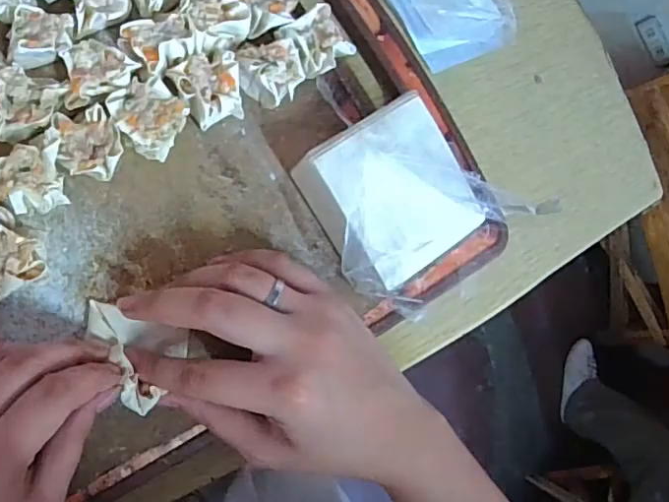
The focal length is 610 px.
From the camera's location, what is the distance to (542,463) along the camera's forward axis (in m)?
1.644

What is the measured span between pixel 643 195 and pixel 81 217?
43.8cm

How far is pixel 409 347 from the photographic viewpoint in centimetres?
36.3

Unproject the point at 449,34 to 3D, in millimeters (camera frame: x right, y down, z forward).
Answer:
(87, -149, 398)

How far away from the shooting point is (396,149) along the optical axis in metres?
0.319

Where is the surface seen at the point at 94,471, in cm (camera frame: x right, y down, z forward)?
(-11.8, 11.0, 27.0)

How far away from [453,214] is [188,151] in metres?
0.145

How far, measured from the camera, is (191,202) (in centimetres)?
30.6

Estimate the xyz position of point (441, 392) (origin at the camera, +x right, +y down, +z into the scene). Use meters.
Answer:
(0.287, 0.348, 1.530)

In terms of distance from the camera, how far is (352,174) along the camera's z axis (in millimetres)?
308

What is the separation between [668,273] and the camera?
1.484m

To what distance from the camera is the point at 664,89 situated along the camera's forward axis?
135.1cm

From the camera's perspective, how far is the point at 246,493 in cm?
32.7

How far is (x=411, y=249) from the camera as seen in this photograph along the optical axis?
317mm
